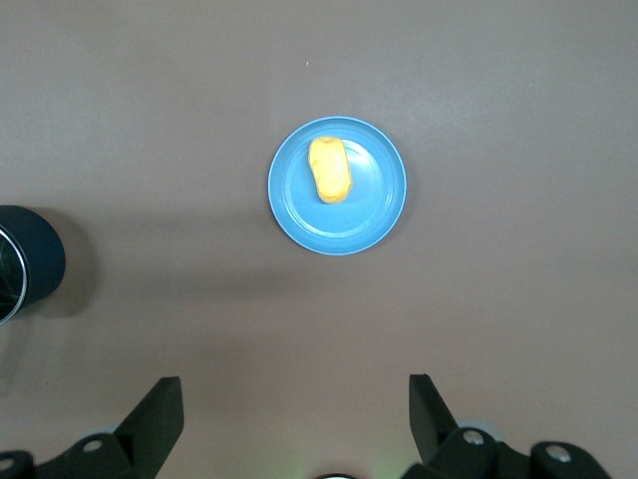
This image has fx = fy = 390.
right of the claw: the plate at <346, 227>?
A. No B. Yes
B
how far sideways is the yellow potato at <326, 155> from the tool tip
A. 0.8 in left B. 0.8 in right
B
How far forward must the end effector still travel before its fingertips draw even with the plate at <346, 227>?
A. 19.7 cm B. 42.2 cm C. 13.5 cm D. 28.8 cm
B
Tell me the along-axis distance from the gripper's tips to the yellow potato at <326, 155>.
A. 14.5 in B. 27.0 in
A
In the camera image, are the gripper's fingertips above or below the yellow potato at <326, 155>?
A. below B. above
A
